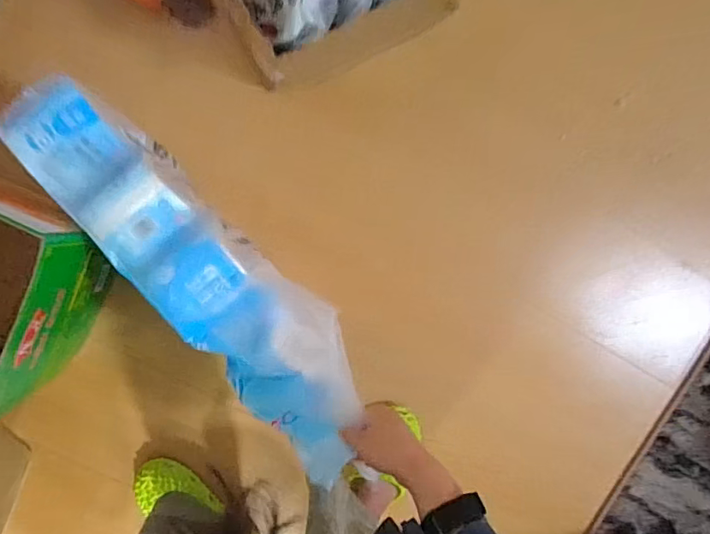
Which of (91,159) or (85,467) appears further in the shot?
(85,467)

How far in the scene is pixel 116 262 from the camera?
23.10 inches

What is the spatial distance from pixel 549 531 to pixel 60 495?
88.9 centimetres

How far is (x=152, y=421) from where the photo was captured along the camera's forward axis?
0.791 m

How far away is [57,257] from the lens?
0.531 meters

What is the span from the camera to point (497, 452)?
958mm

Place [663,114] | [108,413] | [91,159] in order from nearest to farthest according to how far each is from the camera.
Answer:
1. [91,159]
2. [108,413]
3. [663,114]

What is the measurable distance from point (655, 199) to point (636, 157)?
0.278 ft

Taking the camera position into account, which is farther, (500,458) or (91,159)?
(500,458)

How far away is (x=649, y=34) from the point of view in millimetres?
902

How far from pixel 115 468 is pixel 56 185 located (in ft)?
1.674

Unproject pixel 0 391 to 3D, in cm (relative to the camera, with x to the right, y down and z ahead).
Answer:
(-39.8, 14.0, 52.9)

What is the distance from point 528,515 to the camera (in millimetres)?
933

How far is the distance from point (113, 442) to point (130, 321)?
0.695ft

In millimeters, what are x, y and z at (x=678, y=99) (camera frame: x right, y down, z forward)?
(544, -278, 867)

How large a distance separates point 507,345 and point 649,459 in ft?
1.096

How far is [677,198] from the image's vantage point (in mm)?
905

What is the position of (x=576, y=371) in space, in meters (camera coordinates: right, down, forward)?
(0.406, 0.196, 0.906)

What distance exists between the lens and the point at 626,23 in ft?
2.988

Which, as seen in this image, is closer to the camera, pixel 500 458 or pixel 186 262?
pixel 186 262

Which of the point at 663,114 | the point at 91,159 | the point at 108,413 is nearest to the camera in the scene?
the point at 91,159

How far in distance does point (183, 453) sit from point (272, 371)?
31.4cm

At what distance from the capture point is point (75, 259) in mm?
582
